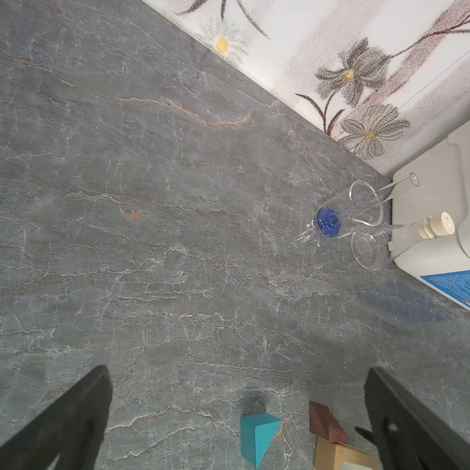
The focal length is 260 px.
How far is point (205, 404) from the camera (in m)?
0.246
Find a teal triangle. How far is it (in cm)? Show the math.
Position in the image: (260, 426)
Opposite edges: (241, 429), (270, 444)
Span in pixels = √((270 − 241)² + (444 − 429)²) = 33 px
True span ≈ 2.8 cm
Depth = focal length × true span ÷ span in pixels = 260 × 2.8 ÷ 33 = 22.1 cm
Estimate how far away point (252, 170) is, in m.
0.352
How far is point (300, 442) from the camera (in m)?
0.274
